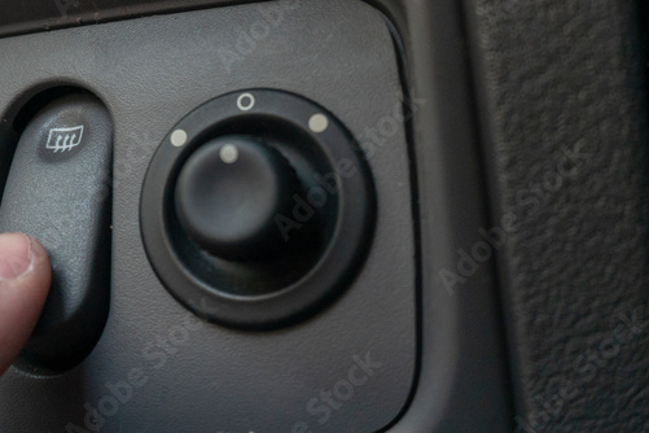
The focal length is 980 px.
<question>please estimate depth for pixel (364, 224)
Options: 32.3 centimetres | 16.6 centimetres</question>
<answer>16.6 centimetres</answer>
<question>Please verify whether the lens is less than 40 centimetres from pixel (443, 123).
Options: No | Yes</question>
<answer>Yes</answer>
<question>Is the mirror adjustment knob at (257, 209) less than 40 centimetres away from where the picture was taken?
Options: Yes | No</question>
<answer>Yes</answer>
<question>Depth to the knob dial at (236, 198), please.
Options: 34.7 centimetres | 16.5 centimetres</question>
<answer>16.5 centimetres</answer>
